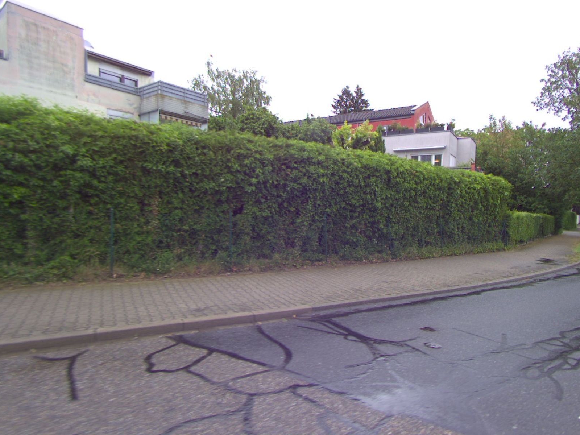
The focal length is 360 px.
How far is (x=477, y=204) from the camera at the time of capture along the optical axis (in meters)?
14.4

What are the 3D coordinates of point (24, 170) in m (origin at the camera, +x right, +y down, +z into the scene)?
(-4.64, -0.79, 6.47)

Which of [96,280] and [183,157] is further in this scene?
[183,157]

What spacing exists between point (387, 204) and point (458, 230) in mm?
4791

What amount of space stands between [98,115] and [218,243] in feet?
11.5

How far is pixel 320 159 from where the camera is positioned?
9197mm

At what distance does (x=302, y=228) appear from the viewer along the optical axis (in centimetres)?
935

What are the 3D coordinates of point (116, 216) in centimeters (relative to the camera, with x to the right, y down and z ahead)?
(-348, -2, 734)

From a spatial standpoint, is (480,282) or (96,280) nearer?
(96,280)

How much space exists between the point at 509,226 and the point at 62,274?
1728cm

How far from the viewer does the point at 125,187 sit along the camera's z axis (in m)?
7.30

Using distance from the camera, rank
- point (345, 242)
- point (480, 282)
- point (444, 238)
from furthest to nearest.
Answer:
1. point (444, 238)
2. point (345, 242)
3. point (480, 282)

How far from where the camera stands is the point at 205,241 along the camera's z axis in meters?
8.18

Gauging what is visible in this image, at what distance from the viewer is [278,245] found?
917 cm

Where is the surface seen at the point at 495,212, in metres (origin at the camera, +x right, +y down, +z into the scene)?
(9.00, -0.22, 15.24)

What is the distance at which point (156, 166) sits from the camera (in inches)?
289

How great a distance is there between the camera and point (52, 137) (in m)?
6.53

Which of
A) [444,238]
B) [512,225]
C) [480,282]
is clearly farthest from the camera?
[512,225]

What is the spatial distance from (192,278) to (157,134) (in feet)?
9.53

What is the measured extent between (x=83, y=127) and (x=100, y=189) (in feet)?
3.74

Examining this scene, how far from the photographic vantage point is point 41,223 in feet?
22.0

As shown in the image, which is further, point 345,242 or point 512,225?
point 512,225

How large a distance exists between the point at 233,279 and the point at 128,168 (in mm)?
2983
